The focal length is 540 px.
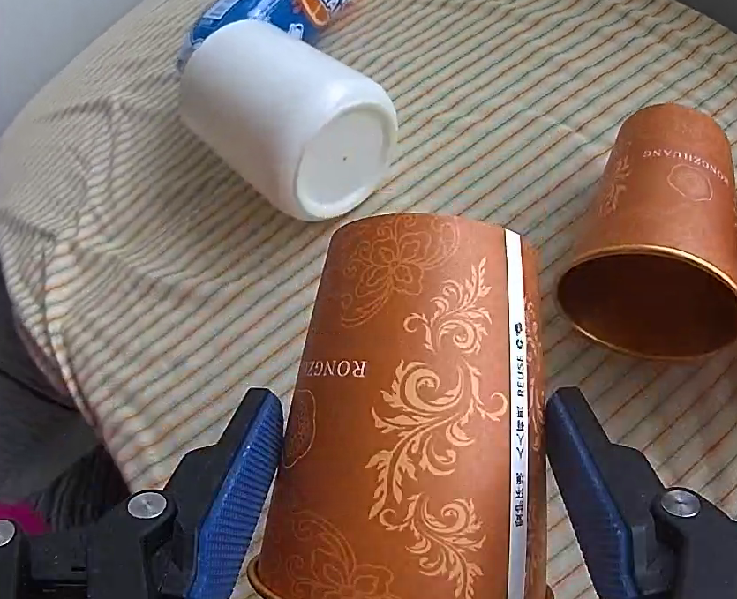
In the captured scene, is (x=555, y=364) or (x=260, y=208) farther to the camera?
(x=260, y=208)

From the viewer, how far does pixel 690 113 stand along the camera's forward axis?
0.162m

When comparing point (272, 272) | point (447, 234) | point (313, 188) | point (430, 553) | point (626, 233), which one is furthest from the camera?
point (272, 272)

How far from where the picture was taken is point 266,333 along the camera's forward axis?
233 millimetres

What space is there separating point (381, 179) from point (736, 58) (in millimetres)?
205

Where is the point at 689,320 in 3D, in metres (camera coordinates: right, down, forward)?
(0.115, 0.009, 0.172)

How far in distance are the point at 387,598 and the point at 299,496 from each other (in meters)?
0.027

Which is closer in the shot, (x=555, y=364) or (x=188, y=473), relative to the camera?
(x=188, y=473)

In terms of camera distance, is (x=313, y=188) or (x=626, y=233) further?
(x=313, y=188)

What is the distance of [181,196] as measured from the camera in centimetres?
28.1

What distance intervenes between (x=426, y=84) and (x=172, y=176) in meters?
0.149

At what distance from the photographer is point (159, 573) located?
0.224 feet

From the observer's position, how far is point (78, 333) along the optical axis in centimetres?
26.2

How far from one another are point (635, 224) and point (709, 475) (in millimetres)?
98

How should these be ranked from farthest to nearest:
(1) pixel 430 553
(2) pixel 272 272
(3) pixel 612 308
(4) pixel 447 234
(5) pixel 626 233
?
(2) pixel 272 272
(3) pixel 612 308
(5) pixel 626 233
(4) pixel 447 234
(1) pixel 430 553

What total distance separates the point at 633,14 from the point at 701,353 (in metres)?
0.201

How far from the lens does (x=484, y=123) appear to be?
24.6cm

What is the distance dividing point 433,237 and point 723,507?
0.494ft

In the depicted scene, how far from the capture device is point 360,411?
0.097 m

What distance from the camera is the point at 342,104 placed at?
0.616ft

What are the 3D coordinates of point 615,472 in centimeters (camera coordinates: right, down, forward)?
(4.1, 3.0, 8.2)

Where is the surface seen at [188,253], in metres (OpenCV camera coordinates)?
(-0.090, -0.022, 0.262)

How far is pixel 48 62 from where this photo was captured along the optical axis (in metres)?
0.453
